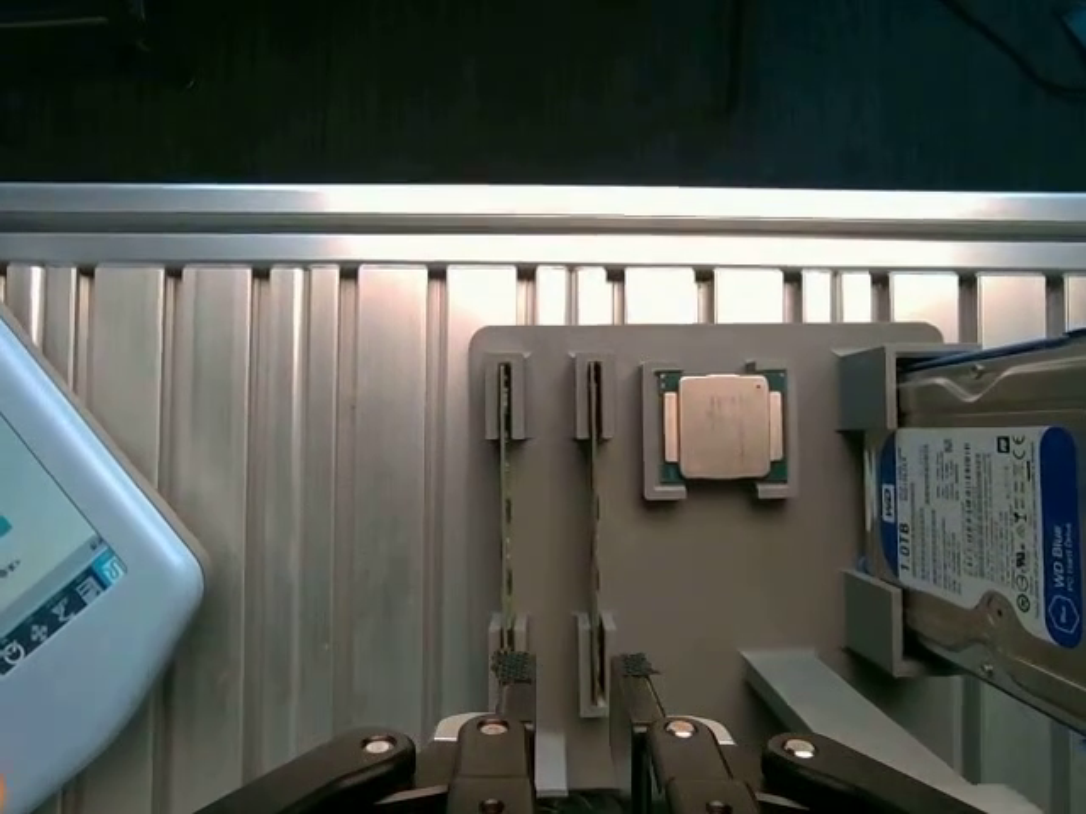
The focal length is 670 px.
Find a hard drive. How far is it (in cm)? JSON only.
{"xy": [974, 482], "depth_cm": 21.1}
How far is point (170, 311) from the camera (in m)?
0.303
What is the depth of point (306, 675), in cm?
29.4
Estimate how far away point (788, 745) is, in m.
0.101
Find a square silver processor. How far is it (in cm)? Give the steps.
Position in the image: (725, 445)
Endpoints: (725, 375), (725, 479)
Apparent span = 479 − 375 = 104 px
Real span ≈ 4.3 cm
Depth = focal length × real span / apparent span = 670 × 4.3 / 104 = 27.7 cm
